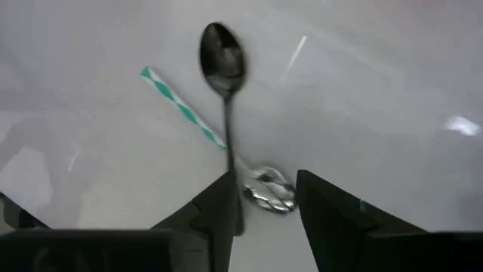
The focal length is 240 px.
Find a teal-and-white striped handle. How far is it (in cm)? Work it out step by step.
Pixel: (182, 106)
Edge pixels: (143, 69), (223, 149)
Span in pixels = sqrt((223 - 143)^2 + (149 - 69)^2) = 113 px
True span: about 10.4 cm
Distance = focal length * true span / span in pixels = 240 * 10.4 / 113 = 22.1 cm
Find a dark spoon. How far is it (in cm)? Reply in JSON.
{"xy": [220, 48], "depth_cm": 18.8}
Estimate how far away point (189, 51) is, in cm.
20.9
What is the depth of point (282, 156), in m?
0.204
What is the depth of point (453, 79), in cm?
16.7
